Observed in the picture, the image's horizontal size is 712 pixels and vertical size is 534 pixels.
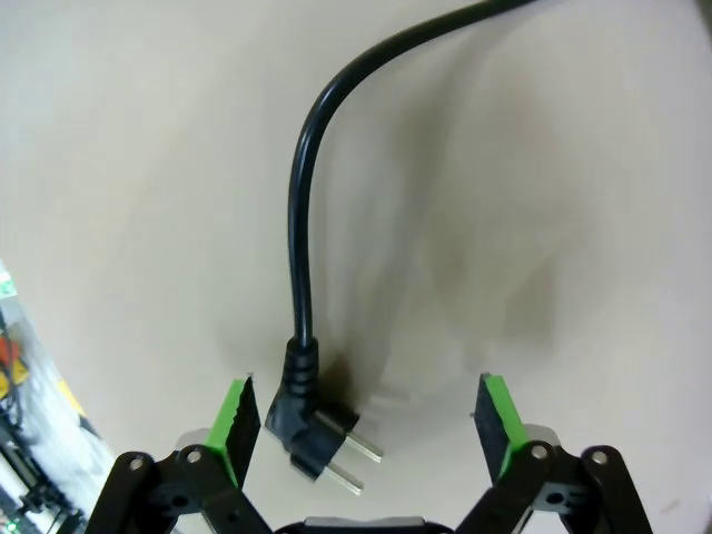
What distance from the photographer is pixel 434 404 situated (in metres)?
0.17

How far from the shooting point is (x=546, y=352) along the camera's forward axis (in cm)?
15.6

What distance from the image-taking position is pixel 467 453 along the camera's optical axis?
18.0 centimetres

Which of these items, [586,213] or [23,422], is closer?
[586,213]

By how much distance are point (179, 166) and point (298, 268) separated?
6.9 cm

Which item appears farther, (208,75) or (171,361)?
(171,361)

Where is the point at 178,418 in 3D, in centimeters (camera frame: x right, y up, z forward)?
(-10.0, -8.0, 20.1)

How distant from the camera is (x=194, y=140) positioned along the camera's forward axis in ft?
0.49

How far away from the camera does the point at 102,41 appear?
13.7cm

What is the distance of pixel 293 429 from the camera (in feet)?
0.51

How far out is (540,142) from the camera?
13.0 centimetres

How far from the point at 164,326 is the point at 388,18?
167 mm

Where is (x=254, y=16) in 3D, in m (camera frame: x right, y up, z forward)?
(-0.039, 0.099, 0.128)

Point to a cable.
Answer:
[298,256]

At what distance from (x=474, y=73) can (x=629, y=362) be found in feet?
0.46

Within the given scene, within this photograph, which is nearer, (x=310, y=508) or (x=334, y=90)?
(x=334, y=90)

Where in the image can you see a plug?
(303, 425)

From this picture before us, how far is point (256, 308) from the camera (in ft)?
0.55

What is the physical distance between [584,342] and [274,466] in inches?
6.67
